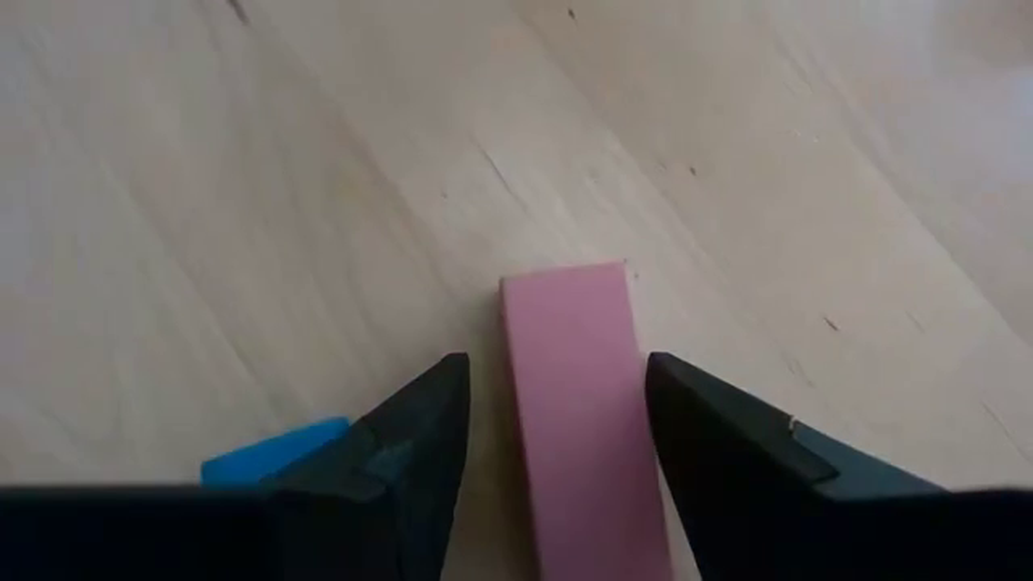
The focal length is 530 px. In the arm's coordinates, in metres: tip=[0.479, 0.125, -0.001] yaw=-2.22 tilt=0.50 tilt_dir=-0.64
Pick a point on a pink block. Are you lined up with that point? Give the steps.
Pink block: at (577, 410)
Going straight down, the gripper lands at: (565, 379)
Error right in the image ~ 0.001 m
Error up in the image ~ -0.005 m
Image right, in the arm's axes = (cos(yaw), sin(yaw)) = (cos(-2.22), sin(-2.22)) = (-0.605, -0.797)
Image up, in the arm's axes = (-sin(yaw), cos(yaw)) = (0.797, -0.605)
Move = error right * image right + error up * image up = 0.001 * (-0.605, -0.797) + (-0.005) * (0.797, -0.605) = (-0.005, 0.002) m
Goal = tip + move = (0.479, 0.125) + (-0.005, 0.002) = (0.474, 0.127) m
Length of the move = sqrt((-0.005)**2 + 0.002**2) = 0.005 m
Lined up (within 0.02 m)? 0.005 < 0.02, so yes
